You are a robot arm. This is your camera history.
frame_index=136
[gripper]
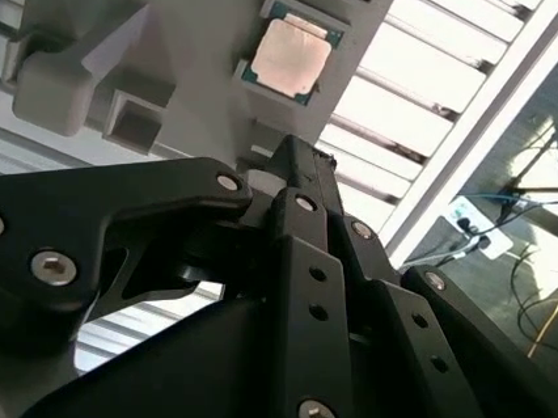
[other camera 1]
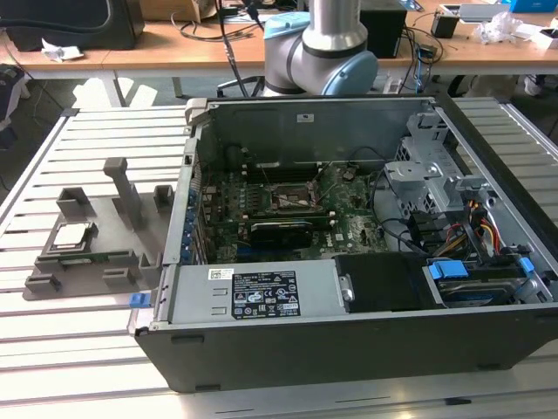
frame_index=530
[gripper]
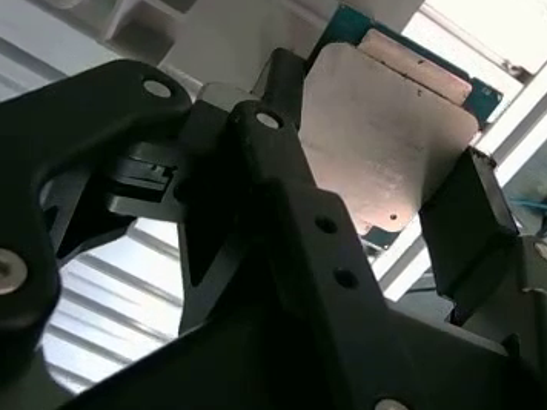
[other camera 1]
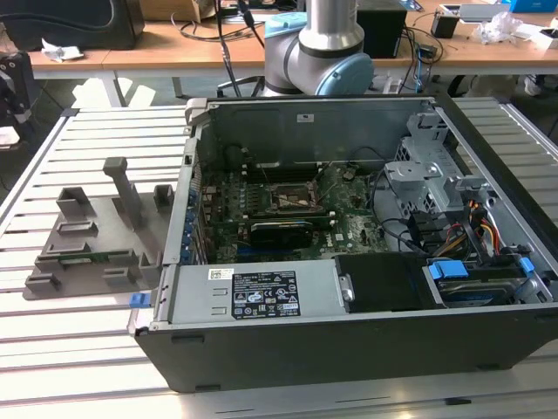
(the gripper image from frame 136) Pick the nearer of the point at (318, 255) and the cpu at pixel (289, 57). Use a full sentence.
Looking at the point at (318, 255) and the cpu at pixel (289, 57), the camera sits closer to the point at (318, 255).
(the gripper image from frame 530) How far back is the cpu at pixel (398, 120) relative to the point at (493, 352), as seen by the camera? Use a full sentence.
Relative to the point at (493, 352), the cpu at pixel (398, 120) is further back by 5.1 centimeters.
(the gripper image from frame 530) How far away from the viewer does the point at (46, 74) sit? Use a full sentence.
The point at (46, 74) lies at roughly 38.0 centimeters from the camera.
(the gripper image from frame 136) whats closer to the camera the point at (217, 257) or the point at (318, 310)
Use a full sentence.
For the point at (217, 257) versus the point at (318, 310), closer to the camera is the point at (318, 310).
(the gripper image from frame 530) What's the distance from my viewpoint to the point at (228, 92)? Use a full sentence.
The estimated depth of the point at (228, 92) from the camera is 12.8 centimeters.
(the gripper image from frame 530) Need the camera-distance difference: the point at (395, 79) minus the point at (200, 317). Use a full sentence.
Subtracting the depth of the point at (200, 317) from that of the point at (395, 79) gives 3.6 centimeters.
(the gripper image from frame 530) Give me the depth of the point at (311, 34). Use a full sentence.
From where the picture was taken, the point at (311, 34) is about 34.3 centimeters away.
